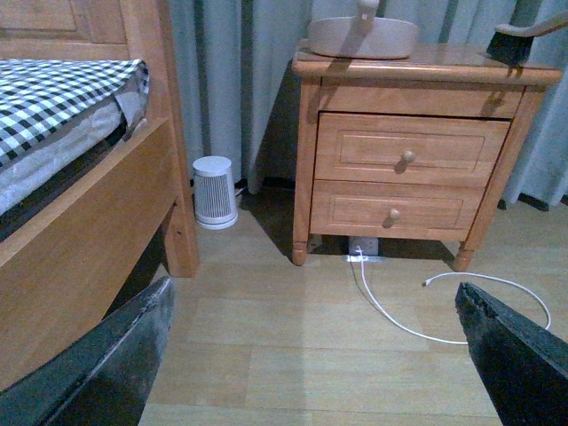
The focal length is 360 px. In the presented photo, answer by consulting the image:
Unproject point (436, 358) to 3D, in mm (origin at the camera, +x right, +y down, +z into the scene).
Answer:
(299, 276, 688)

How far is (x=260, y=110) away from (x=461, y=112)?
558 mm

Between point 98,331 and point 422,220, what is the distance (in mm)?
836

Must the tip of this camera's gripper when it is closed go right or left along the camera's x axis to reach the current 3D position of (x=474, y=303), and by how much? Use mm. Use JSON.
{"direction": "right", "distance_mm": 42}

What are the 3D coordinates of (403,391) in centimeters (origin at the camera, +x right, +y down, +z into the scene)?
(21.5, 31.2, 63.0)

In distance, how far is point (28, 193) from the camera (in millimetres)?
353

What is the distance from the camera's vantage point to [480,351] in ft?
0.29

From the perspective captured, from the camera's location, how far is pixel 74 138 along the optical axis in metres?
0.43

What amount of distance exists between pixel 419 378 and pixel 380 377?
7.2cm

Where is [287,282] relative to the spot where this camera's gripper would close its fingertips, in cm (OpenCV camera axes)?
(0.0, 13.5, 75.4)

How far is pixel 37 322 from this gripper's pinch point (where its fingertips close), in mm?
339

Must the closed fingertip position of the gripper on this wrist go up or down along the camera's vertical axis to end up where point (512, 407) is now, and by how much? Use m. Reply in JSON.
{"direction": "down", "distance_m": 0.021}

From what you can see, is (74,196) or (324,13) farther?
(324,13)

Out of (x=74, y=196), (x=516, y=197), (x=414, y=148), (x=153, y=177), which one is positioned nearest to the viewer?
(x=74, y=196)

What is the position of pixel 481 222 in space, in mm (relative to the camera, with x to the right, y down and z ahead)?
(456, 10, 811)

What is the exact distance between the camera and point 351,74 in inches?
25.50

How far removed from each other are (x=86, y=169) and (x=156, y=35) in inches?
11.15

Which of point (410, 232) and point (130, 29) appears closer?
point (130, 29)

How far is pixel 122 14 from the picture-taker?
1.903 ft

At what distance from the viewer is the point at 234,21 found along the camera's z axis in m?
0.94

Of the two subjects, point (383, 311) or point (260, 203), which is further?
point (260, 203)

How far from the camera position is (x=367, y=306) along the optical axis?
797mm

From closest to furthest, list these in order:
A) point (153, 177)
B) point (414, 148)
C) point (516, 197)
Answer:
point (153, 177)
point (414, 148)
point (516, 197)

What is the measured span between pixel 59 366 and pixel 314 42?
0.74 meters

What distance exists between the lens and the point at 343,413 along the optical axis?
596mm

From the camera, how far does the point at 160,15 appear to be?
1.915ft

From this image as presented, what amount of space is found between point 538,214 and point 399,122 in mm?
746
